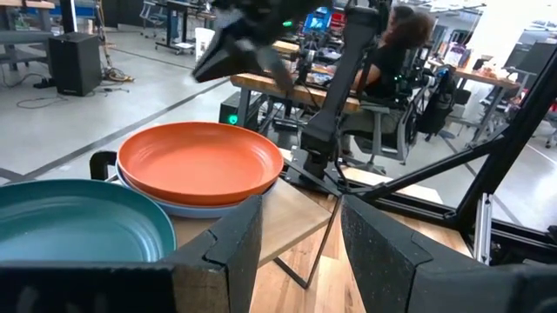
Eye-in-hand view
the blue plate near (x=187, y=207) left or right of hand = Left.
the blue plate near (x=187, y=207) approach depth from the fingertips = 147 mm.
